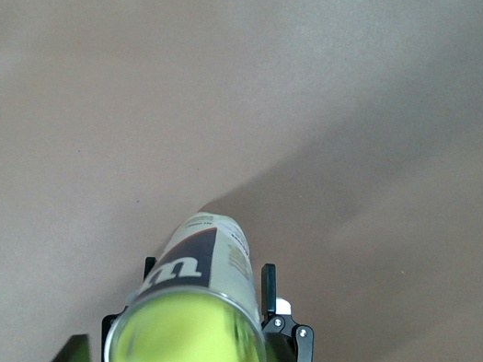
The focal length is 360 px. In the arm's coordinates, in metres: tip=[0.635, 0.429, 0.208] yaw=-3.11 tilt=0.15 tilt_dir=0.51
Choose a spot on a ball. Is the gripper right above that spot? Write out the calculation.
Ball: at (185, 361)
Where the gripper would land: (177, 344)
Error right in the image ~ 0.006 m
Error up in the image ~ -0.001 m
Image right, in the arm's axes = (cos(yaw), sin(yaw)) = (cos(-3.11), sin(-3.11)) = (-1.000, -0.032)
Image up, in the arm's axes = (-sin(yaw), cos(yaw)) = (0.032, -1.000)
Move = error right * image right + error up * image up = 0.006 * (-1.000, -0.032) + (-0.001) * (0.032, -1.000) = (-0.006, 0.001) m
Target = tip + move = (0.635, 0.429) + (-0.006, 0.001) = (0.629, 0.430) m
Length of the move = sqrt((-0.006)**2 + 0.001**2) = 0.006 m
Lined up (within 0.02 m)? 0.006 < 0.02, so yes
